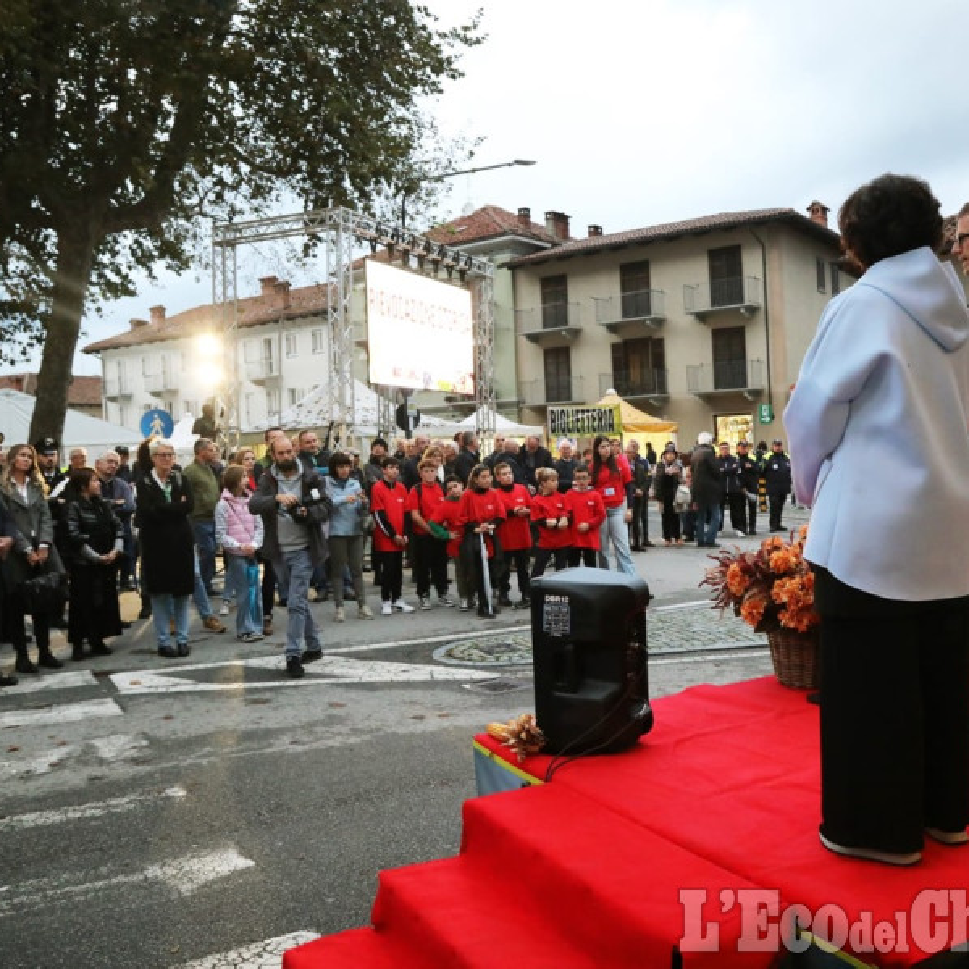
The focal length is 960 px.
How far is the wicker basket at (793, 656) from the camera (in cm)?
462.1
